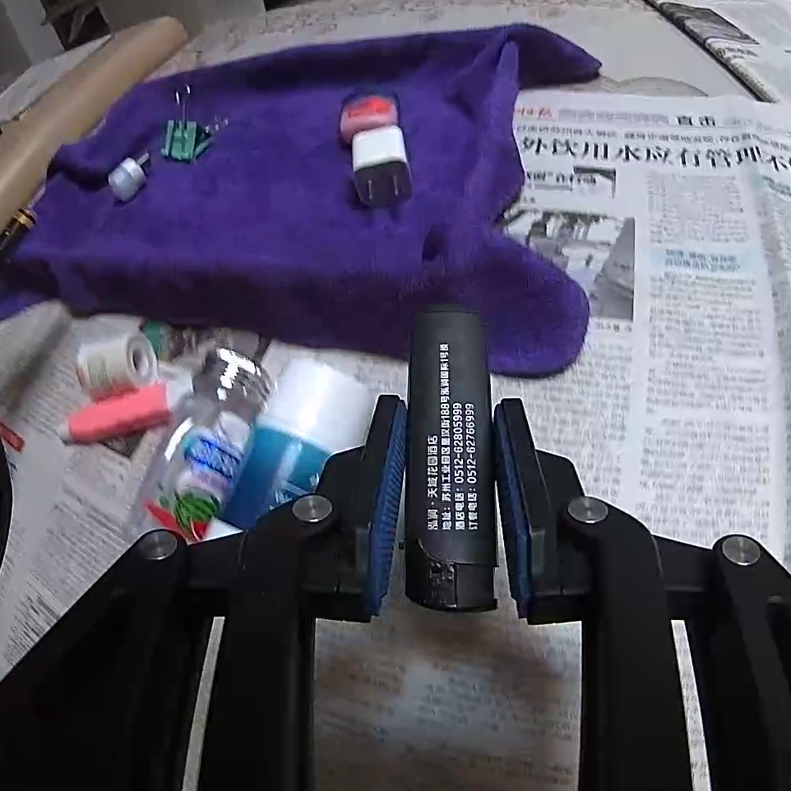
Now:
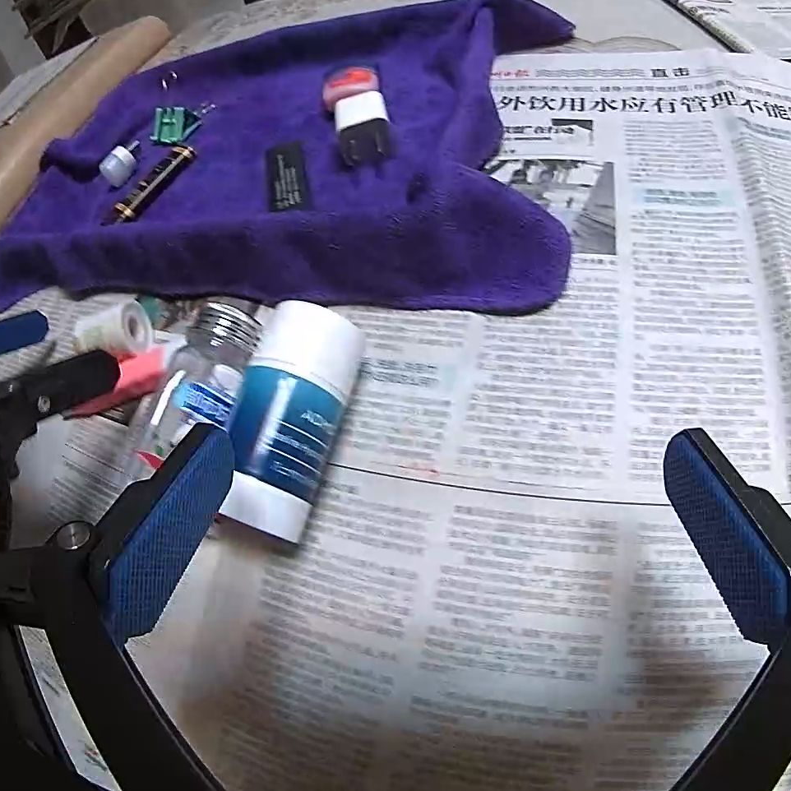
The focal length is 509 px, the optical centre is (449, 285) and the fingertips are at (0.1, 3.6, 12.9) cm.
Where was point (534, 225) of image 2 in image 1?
[551, 288]
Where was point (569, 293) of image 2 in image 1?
[583, 360]
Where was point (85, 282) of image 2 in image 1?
[89, 302]
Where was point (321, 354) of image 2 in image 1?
[330, 416]
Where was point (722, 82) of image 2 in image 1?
[748, 136]
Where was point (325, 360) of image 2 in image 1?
[334, 422]
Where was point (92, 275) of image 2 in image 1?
[96, 296]
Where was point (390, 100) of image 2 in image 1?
[409, 134]
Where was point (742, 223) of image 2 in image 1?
[760, 292]
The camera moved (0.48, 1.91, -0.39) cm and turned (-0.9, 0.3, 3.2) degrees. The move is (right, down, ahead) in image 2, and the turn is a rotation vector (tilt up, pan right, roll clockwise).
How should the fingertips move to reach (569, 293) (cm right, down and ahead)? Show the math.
In image 1: (583, 360)
Lens distortion: small
Corrected for the turn = (583, 360) rotated by (0.9, -0.3, -3.2) degrees = (584, 344)
Parallax in y = 344 − 293 = 51 px
Pixels from centre = 344 − 285 = 59 px
Depth = (focal length × move down − pixels from centre × move ahead) ÷ parallax = (509 × 1.91 − 59 × (-0.39)) ÷ 51 = (972.19 − (-23.01)) ÷ 51 = 995.2 ÷ 51 = 19.5 cm
Right of the camera = (x − centre x) × depth ÷ focal length = (569 − 449) × 19.5 ÷ 509 = 4.6 cm
Down from the camera = (y − centre y) × depth ÷ focal length = (293 − 285) × 19.5 ÷ 509 = 0.3 cm
Offset = (right, down, depth) − fingertips = (4.6, 0.3, 19.5) − (0.1, 3.6, 12.9) = (4.5, -3.3, 6.6) cm
If I closed now, would that point be between the fingertips? no
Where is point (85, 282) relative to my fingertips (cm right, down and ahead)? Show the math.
In image 1: (89, 302)
Lens distortion: too large to triangulate
Depth by eye ≈ 23.7 cm
Right of the camera ≈ -20.9 cm
Down from the camera ≈ -0.2 cm
Offset = (right, down, depth) − fingertips = (-20.9, -0.2, 23.7) − (0.1, 3.6, 12.9) = (-21.0, -3.8, 10.8) cm
If I closed now, would that point be between the fingertips? no
